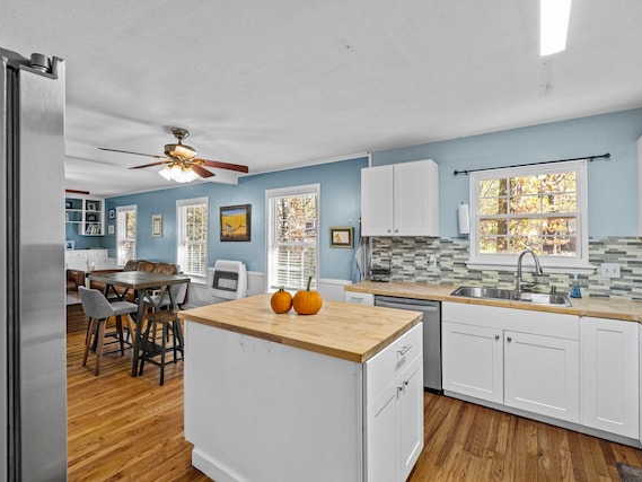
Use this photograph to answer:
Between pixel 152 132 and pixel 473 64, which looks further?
pixel 152 132

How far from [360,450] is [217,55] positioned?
7.06ft

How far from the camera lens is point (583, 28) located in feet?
5.62

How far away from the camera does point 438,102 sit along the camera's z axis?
261cm

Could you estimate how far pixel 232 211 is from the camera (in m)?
5.56

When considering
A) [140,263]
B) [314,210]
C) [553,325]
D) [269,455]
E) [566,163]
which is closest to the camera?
[269,455]

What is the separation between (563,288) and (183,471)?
3.23 meters

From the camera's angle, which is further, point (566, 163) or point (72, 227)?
point (72, 227)

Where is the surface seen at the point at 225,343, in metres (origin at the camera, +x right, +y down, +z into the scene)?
(-0.53, 0.56, 1.85)

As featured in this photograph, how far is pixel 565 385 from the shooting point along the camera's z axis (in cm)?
245

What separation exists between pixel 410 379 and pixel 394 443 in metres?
0.34

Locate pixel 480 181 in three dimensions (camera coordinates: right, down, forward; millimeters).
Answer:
(1595, -600, 3393)

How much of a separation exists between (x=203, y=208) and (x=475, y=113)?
4.85m

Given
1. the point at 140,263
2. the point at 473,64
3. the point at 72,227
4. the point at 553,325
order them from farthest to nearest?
the point at 72,227, the point at 140,263, the point at 553,325, the point at 473,64

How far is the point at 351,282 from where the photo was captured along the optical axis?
4180 millimetres

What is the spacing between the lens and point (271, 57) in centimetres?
196

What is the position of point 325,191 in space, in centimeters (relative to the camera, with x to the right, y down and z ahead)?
(6, -65, 445)

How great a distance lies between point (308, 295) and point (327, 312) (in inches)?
7.5

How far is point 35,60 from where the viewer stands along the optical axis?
0.56 meters

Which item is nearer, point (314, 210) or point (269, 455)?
point (269, 455)

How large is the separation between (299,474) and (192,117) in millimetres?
2736

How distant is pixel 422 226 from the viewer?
3439 millimetres

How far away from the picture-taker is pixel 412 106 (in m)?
2.70
